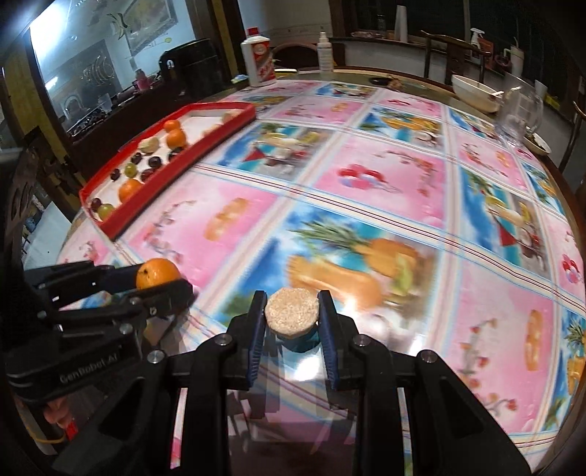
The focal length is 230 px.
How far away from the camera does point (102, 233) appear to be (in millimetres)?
222

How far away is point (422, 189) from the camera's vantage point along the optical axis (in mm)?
193

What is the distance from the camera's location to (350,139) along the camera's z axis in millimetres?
260

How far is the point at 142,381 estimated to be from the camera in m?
0.051

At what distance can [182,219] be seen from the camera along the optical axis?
0.209 metres

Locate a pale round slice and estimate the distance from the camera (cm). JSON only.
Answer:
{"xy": [292, 314], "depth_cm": 10.1}

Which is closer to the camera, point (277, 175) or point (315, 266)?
point (315, 266)

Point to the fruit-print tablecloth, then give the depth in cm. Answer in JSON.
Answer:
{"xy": [366, 190], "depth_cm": 20.0}

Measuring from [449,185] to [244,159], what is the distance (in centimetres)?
24.0

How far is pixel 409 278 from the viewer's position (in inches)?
5.59

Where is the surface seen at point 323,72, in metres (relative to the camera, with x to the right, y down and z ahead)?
(0.106, -0.547, 0.576)

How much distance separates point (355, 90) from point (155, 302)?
0.521 meters

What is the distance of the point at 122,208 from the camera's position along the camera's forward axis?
200mm

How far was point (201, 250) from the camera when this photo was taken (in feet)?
0.594

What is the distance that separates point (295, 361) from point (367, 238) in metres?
0.104

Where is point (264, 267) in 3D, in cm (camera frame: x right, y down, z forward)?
(-1.9, 2.0, 16.3)

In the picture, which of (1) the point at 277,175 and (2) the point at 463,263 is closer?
(2) the point at 463,263

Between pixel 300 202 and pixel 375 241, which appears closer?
pixel 375 241

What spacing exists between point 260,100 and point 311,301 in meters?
0.461
